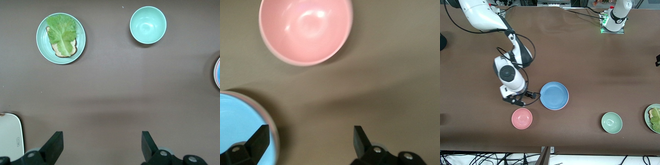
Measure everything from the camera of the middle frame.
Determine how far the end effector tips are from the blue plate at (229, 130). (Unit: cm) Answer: Approximately 22.2 cm
